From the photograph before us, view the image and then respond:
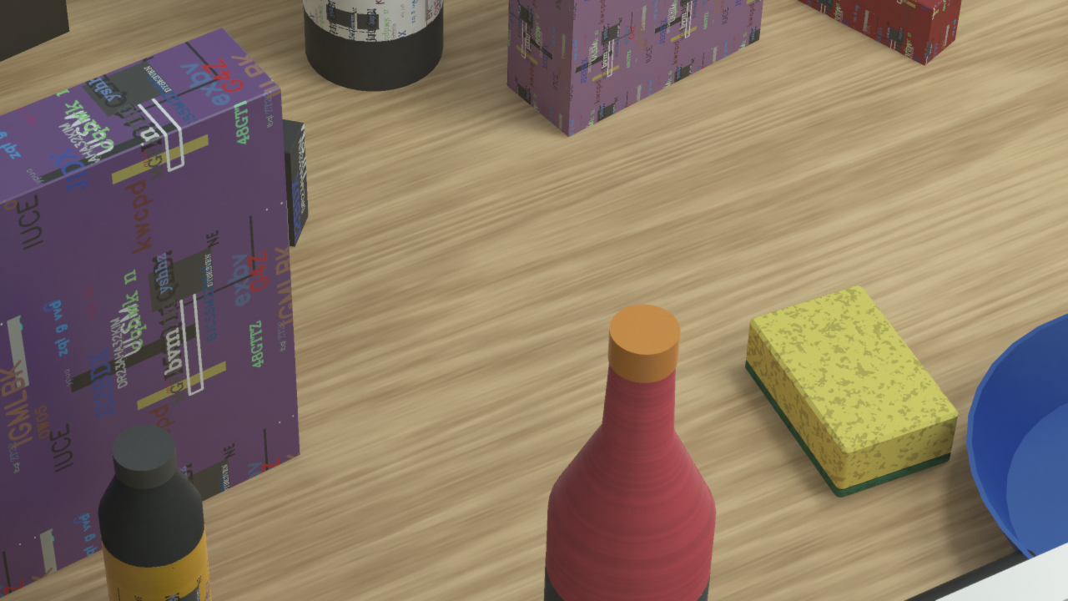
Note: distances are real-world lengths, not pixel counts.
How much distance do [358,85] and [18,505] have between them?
43.5 centimetres

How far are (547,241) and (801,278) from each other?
15.1 centimetres

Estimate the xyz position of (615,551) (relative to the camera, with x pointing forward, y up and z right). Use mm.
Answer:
(1226, -110, 36)

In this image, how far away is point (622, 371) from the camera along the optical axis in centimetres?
117.7

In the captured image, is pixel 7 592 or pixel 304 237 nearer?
pixel 7 592

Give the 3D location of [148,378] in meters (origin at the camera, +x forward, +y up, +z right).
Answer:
(1.413, -0.040, -0.195)

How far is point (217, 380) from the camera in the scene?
1446 millimetres

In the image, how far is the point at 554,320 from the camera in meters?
1.606

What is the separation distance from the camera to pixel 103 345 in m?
1.379

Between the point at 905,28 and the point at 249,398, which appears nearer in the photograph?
the point at 249,398

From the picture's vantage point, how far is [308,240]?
1.648 metres

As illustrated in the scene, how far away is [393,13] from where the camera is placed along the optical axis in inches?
67.17

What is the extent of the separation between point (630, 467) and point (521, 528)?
0.290 meters

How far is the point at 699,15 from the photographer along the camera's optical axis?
1.734 m

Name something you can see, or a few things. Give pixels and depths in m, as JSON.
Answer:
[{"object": "sponge", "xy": [850, 391], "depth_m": 1.517}]

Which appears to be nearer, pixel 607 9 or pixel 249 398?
pixel 249 398

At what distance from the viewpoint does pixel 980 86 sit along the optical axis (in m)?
1.764

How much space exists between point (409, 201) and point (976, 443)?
38.7cm
